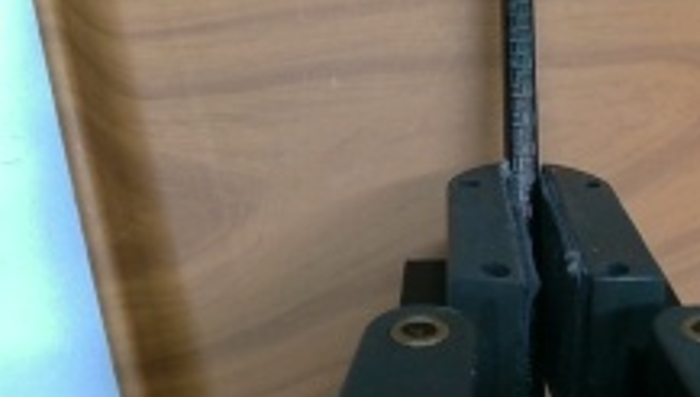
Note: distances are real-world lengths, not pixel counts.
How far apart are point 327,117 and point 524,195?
1.36 inches

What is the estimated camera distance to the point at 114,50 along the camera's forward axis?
0.379 feet

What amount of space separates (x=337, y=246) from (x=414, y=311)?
35mm

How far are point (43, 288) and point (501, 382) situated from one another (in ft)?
0.231

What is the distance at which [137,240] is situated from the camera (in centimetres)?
10.7

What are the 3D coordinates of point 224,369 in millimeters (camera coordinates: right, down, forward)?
(-17, 24, 101)

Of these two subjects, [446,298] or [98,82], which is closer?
[446,298]

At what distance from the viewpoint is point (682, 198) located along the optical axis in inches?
4.56

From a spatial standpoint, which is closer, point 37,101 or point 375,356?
point 375,356

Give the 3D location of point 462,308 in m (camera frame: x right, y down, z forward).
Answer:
(0.012, 0.012, 0.075)

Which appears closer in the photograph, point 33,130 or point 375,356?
point 375,356

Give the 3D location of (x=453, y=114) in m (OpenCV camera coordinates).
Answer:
(0.017, -0.014, 0.116)

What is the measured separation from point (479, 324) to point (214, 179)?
5.1 centimetres

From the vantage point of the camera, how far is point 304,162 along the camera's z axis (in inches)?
4.41

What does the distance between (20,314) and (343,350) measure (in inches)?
1.82

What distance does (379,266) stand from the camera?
0.355 feet

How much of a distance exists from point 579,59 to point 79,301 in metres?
0.090

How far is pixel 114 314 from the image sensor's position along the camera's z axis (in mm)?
98

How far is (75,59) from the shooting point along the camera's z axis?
0.361 feet

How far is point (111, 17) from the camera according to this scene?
0.383 feet

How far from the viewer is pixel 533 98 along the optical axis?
0.107 m
